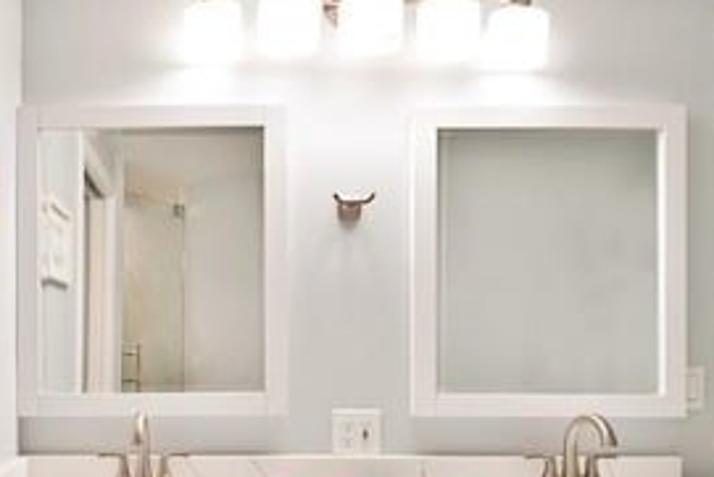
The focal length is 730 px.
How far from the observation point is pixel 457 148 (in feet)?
6.79

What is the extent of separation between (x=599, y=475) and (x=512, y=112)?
93cm

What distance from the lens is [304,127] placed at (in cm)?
200

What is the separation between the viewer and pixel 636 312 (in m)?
2.09

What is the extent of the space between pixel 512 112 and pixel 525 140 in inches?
3.3

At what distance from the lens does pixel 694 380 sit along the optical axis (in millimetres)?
2094

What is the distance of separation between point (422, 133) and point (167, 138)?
0.66m

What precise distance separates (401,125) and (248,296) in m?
0.60

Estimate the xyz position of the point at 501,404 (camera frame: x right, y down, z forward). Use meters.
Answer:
(0.35, 0.43, 1.97)

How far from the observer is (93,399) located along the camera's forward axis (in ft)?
5.71

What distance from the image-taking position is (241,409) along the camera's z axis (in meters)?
1.82

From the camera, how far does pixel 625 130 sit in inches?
84.7

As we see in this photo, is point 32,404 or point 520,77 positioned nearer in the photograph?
point 32,404

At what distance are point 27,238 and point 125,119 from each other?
0.40 m

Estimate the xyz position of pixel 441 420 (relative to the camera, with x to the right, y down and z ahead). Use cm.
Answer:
(21, 48, 195)

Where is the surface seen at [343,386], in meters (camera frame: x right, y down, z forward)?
(-0.04, 0.39, 1.92)

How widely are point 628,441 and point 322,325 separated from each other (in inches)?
32.8

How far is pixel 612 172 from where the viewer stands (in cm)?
214

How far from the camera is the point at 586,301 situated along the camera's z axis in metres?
2.07

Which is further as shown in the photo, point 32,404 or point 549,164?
point 549,164

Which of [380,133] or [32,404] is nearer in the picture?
[32,404]
